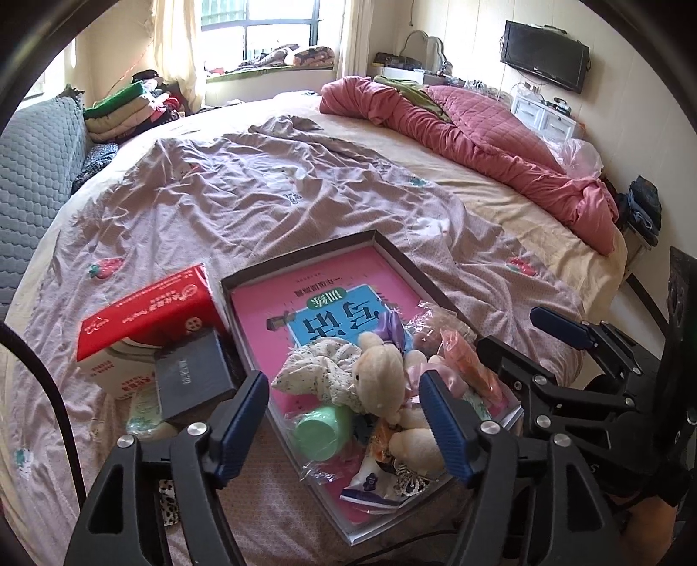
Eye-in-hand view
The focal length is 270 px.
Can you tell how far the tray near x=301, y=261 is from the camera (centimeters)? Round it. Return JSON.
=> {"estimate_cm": 34}
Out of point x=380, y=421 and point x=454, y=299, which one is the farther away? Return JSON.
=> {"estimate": "point x=454, y=299"}
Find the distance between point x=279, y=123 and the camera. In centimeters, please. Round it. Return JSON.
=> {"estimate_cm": 66}
